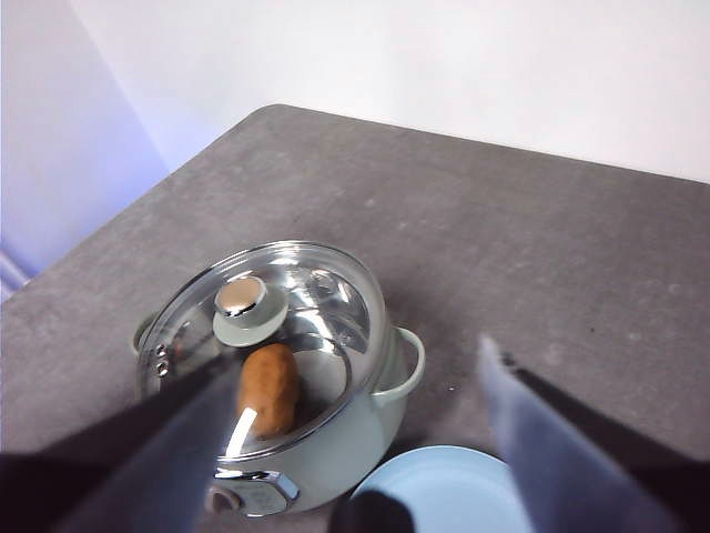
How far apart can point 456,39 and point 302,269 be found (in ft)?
1.44

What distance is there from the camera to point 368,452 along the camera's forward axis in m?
0.46

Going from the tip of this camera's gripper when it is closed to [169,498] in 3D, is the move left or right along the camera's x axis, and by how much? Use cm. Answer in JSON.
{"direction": "left", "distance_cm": 3.8}

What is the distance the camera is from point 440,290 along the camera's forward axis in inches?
24.92

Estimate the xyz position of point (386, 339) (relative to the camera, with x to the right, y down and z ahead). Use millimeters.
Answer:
(20, 65, 437)

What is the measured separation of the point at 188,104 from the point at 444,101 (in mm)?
768

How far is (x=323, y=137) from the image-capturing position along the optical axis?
0.95 meters

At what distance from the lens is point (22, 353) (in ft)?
2.33

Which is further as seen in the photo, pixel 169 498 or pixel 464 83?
pixel 464 83

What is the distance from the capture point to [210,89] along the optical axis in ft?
3.92

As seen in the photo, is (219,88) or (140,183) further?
(140,183)

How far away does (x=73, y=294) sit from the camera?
77.9 cm

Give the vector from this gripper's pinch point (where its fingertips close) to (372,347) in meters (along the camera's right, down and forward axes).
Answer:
(0.007, 0.045, 0.299)

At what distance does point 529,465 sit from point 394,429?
1.251 ft

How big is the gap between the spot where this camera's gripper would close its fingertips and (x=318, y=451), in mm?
305

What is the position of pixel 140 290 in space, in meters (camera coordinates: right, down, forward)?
(-0.336, 0.038, 0.754)

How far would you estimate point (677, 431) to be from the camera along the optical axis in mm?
460

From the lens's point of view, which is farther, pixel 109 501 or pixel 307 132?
pixel 307 132

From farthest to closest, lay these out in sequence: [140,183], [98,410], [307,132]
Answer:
[140,183] > [307,132] > [98,410]

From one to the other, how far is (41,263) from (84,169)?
29.3cm

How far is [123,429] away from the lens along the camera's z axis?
86 mm

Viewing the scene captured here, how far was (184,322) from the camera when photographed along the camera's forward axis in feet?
1.68

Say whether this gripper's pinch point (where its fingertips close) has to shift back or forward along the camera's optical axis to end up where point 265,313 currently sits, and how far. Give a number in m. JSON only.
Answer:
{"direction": "forward", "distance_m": 0.303}

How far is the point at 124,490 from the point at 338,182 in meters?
0.77

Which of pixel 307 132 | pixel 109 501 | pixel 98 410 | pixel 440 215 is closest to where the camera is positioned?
pixel 109 501

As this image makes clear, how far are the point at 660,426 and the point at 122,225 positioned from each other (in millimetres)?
839

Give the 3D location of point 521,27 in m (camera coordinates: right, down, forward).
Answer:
(0.210, -0.316, 0.668)
